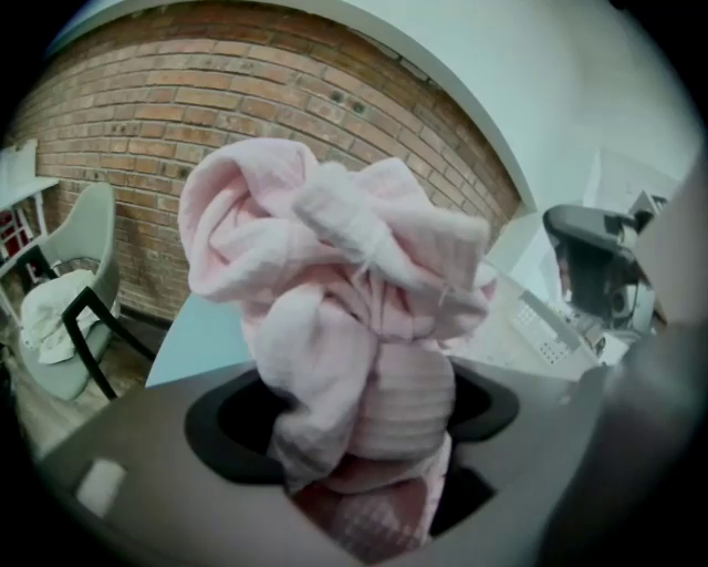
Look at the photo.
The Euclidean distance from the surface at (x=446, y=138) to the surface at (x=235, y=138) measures 28 inches.
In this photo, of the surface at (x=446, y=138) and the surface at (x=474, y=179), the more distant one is the surface at (x=474, y=179).
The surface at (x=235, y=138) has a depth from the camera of 13 inches.
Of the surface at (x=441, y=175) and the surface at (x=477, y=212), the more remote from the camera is the surface at (x=477, y=212).
